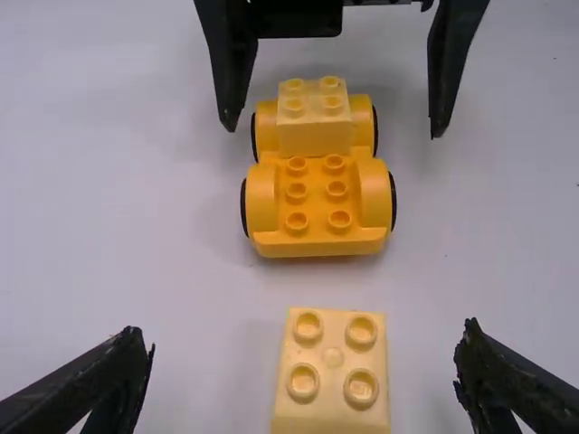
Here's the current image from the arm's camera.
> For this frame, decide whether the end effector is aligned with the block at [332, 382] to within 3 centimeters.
Yes
